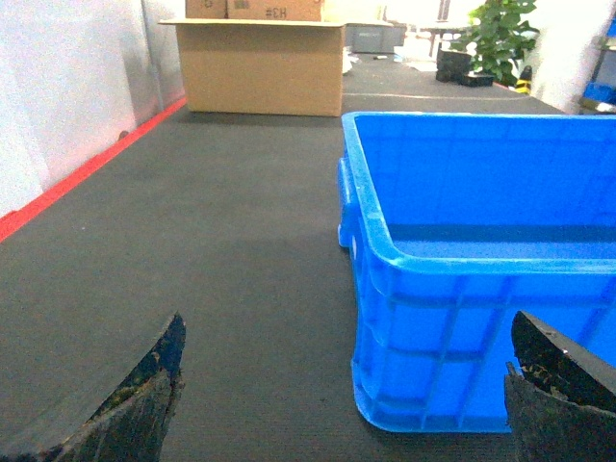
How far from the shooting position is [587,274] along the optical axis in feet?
0.725

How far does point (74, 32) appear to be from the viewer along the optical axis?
774 mm

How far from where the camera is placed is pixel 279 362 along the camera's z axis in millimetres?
364

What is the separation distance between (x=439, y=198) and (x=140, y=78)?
90.1cm

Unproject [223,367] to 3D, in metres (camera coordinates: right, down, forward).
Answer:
(-0.085, 0.116, 0.357)

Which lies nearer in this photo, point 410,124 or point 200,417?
point 200,417

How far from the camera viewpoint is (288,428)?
0.309m

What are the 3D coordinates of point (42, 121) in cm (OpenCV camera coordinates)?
(-49.0, -21.4, 69.4)

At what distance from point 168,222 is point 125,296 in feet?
0.570

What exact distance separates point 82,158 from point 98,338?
1.855 ft

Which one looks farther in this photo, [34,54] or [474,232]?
[34,54]

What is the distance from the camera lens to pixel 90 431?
0.068m

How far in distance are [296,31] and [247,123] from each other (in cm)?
27.3

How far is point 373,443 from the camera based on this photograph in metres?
0.301

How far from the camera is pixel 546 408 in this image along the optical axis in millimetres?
86

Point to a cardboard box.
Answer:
(261, 67)

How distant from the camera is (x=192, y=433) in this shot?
0.997 ft

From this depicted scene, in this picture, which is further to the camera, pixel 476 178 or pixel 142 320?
pixel 476 178
